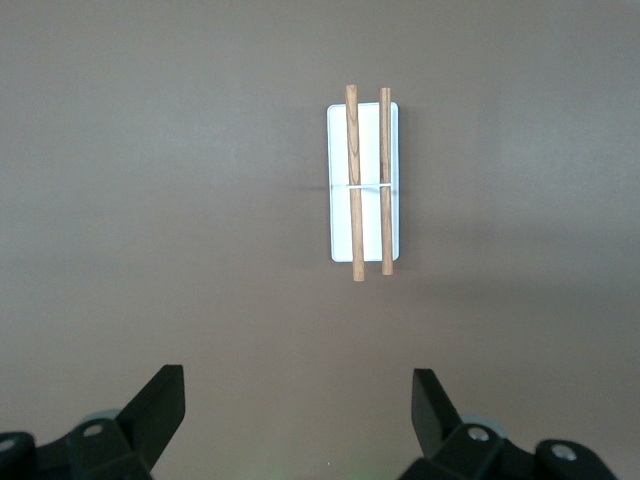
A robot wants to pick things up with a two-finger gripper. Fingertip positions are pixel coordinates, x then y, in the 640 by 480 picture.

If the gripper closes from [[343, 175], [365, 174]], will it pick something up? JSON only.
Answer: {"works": true}

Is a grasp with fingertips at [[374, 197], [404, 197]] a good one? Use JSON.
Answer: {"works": false, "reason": "misses"}

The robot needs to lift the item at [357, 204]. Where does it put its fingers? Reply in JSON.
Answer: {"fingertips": [[341, 187], [384, 185]]}

